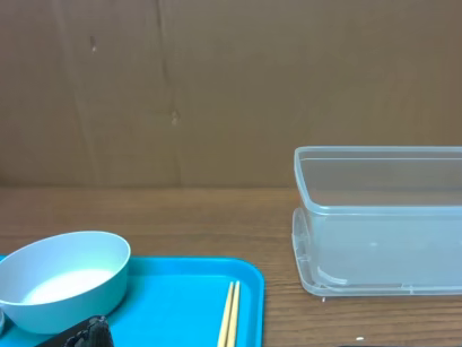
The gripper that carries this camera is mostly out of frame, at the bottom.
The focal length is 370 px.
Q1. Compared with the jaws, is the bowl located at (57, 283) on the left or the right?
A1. The bowl located at (57, 283)? left.

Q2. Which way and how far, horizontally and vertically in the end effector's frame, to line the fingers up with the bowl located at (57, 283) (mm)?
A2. Move the gripper 245 mm to the left and 168 mm down.

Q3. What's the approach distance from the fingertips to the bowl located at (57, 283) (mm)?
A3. 242 mm more.

